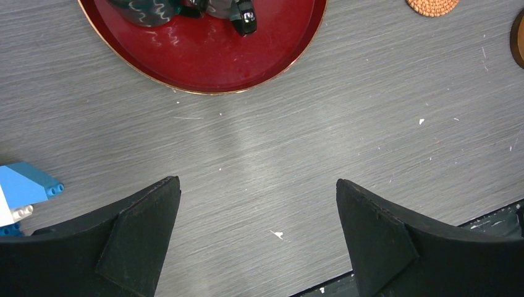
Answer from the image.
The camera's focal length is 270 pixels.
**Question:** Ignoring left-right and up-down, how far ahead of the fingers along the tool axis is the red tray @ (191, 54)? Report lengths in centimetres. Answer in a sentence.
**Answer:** The along-axis distance from the fingertips to the red tray @ (191, 54) works out to 22.5 centimetres.

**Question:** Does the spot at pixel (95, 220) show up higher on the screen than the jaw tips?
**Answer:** No.

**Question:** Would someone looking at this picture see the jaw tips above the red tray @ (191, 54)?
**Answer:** No.

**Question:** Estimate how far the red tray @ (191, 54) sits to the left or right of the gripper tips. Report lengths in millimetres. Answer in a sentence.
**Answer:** The TCP must translate sideways to align with the red tray @ (191, 54), by 85 millimetres left.

